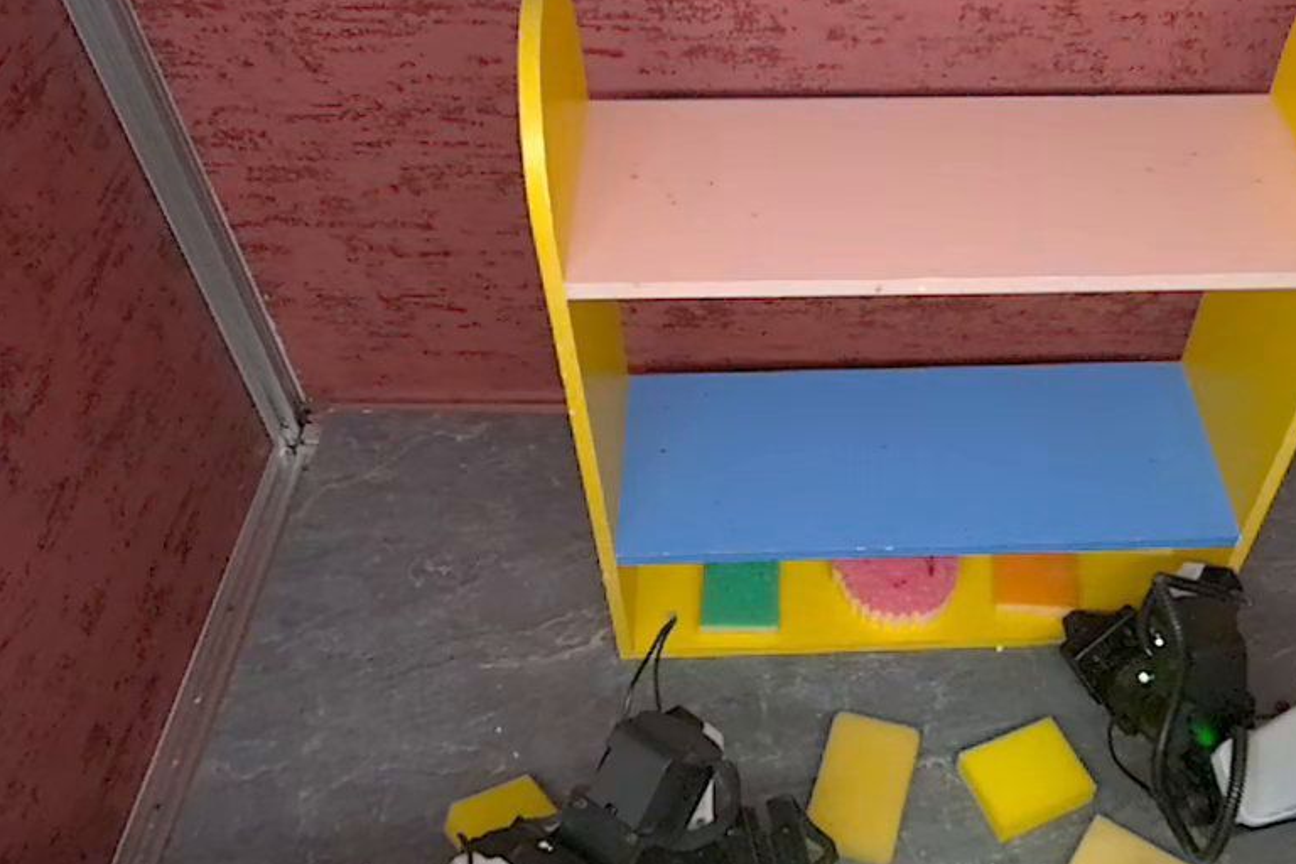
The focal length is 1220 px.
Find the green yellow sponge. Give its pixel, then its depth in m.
(738, 598), 1.061 m
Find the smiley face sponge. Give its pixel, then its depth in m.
(908, 593), 1.036 m
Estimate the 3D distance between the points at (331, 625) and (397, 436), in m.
0.237
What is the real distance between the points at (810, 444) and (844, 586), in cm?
13.1
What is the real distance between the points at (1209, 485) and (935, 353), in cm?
32.0
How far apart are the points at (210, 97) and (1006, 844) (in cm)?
88.6
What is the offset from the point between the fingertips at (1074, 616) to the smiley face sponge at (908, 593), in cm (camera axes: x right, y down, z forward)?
-14.6, -2.2, -2.7
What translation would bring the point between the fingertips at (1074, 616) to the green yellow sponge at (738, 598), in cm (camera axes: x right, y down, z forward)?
-29.2, -1.6, -0.3
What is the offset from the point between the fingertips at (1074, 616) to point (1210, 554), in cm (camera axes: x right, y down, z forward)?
9.5, -5.6, -7.4
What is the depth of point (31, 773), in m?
0.871
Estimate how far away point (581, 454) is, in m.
0.852
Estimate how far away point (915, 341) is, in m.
1.205
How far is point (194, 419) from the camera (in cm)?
111.6
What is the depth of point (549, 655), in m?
1.049
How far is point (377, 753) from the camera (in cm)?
99.1
